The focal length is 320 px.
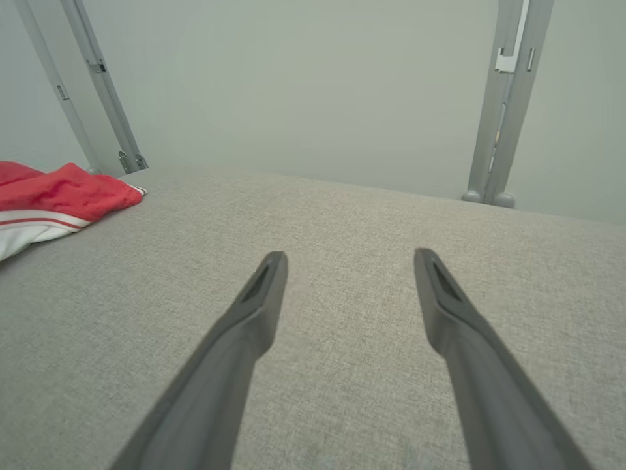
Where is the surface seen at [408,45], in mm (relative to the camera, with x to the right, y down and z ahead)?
(174, -347, 567)

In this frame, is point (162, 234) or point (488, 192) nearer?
point (162, 234)

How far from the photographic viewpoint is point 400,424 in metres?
0.171

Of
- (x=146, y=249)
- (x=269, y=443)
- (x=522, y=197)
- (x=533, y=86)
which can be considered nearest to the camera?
(x=269, y=443)

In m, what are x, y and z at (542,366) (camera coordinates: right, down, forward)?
(0.141, 0.081, 0.184)

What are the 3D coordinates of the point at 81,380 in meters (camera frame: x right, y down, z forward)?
(-0.157, 0.099, 0.224)

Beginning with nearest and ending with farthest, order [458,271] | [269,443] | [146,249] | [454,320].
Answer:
[454,320], [269,443], [458,271], [146,249]

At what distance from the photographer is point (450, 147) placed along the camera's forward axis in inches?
24.90

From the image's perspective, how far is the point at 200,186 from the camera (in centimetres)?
46.9

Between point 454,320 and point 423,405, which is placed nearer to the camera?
point 454,320

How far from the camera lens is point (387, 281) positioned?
26.1cm

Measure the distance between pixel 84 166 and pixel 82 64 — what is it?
0.270m

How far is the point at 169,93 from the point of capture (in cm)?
86.6

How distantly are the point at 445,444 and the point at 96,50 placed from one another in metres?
1.148

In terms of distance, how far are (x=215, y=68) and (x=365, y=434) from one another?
2.696 feet

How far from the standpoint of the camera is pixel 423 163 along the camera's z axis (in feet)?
2.208

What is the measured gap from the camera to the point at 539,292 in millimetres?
233

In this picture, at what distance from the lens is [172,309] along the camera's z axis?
0.264m

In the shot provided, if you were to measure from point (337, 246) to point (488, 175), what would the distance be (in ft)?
1.601

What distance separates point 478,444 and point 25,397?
287 millimetres

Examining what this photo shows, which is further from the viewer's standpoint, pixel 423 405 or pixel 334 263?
pixel 334 263

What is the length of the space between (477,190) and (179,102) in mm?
779

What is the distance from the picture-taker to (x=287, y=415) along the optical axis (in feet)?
0.604
